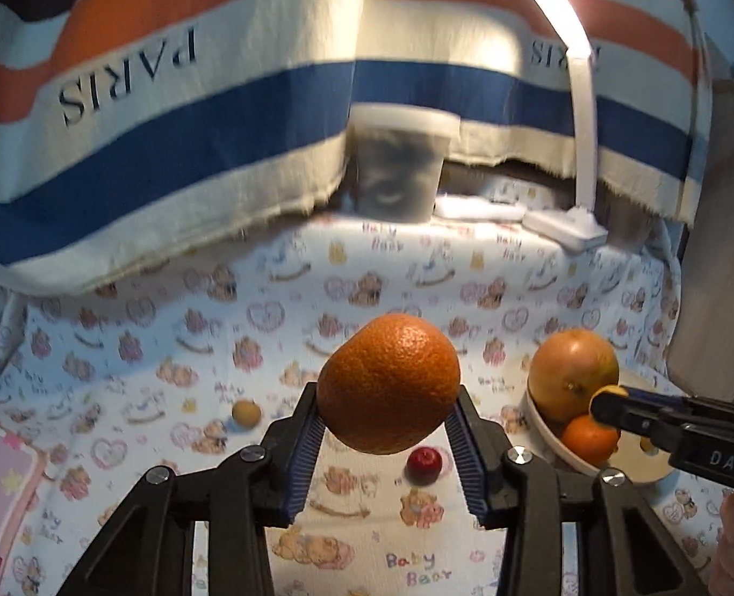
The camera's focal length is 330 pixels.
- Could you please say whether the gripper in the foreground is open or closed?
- The gripper is closed around an orange fruit.
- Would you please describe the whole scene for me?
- A black gripper holds an orange fruit above a surface covered with a white cloth printed with teddy bears and the words "Baby Bear". A small brownish fruit and a small red fruit lie on the cloth, and a bowl of fruit sits on the right beside part of another black gripper. At the back are a white lidded tub, a lit white lamp and a striped fabric with the word "PARIS" upside down.
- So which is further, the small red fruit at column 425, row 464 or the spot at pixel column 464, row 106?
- The spot at pixel column 464, row 106
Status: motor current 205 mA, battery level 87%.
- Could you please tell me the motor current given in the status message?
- The motor current is 205 mA.
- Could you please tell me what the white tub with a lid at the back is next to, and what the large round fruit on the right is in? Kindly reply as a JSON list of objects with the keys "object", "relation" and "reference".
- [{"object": "white lidded tub", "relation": "next to", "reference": "white lamp"}, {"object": "large round fruit", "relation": "in", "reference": "bowl"}]
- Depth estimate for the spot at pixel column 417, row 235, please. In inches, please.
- 11.3 in
